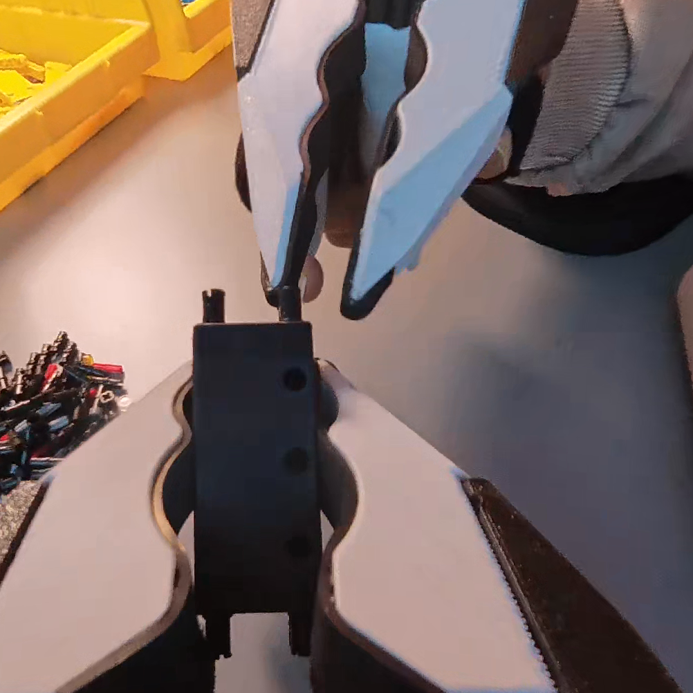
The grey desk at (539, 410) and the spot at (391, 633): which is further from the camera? The grey desk at (539, 410)
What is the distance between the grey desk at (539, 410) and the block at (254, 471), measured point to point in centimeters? 19.9cm
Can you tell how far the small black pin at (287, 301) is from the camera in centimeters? 12.6cm
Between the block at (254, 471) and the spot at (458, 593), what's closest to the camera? The spot at (458, 593)
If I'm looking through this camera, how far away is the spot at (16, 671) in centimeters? 5.5cm
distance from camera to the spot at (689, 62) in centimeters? 30.4cm
